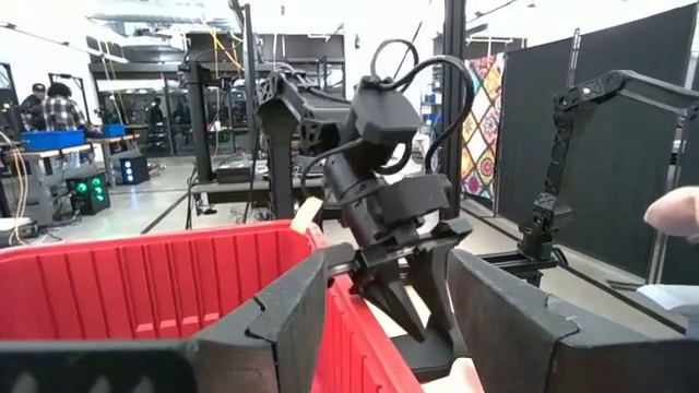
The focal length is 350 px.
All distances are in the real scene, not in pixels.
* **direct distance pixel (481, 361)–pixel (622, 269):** 3.12 m
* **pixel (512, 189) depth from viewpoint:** 3.48 m
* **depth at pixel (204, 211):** 1.23 m
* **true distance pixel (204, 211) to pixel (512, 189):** 3.08 m
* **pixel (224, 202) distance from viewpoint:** 1.16 m
